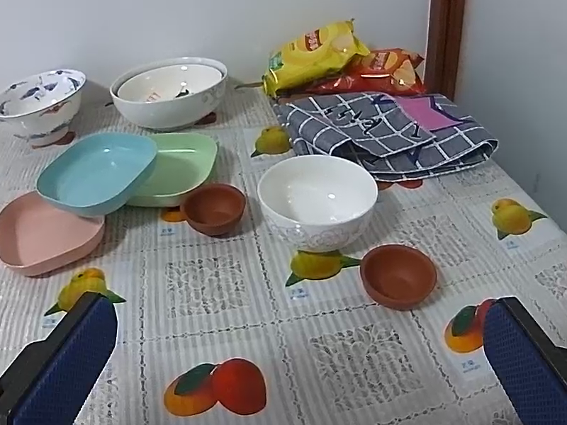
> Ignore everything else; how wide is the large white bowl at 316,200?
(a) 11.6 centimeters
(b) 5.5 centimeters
(a) 11.6 centimeters
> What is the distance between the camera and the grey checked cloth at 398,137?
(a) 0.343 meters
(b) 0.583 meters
(b) 0.583 meters
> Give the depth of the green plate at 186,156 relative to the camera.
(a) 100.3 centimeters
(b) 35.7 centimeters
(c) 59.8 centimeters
(c) 59.8 centimeters
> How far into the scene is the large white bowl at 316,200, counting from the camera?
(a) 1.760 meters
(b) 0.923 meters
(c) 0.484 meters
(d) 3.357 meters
(c) 0.484 meters
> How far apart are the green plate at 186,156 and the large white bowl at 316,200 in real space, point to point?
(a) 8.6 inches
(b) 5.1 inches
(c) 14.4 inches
(a) 8.6 inches
